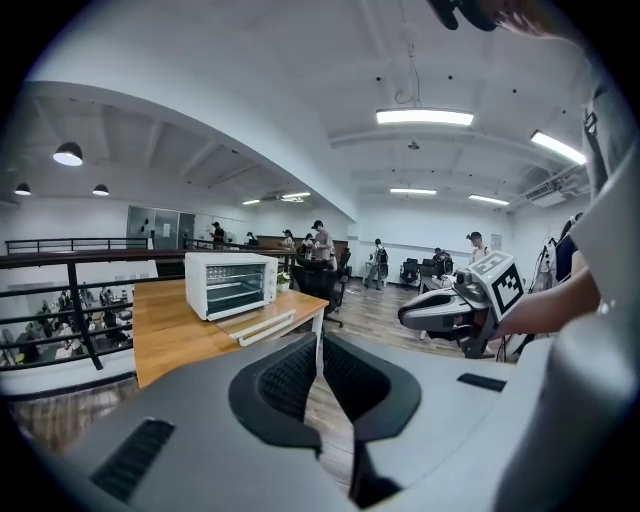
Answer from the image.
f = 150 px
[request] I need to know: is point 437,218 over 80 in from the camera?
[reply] yes
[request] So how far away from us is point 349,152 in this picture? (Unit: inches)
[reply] 131.5 in
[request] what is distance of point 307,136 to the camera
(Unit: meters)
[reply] 2.324 m
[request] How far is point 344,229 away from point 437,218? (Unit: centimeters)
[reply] 327.6 cm
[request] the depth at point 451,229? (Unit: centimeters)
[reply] 397.4 cm
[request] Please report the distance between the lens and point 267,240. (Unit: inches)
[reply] 237.4 in
